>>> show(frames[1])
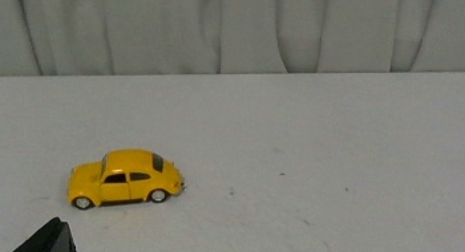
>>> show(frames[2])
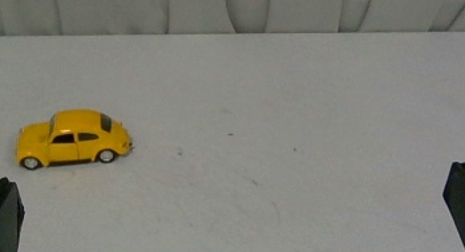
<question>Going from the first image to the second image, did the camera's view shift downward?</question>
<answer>yes</answer>
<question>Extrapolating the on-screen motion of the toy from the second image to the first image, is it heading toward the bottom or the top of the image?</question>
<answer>the bottom</answer>
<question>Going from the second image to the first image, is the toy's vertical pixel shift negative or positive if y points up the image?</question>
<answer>negative</answer>
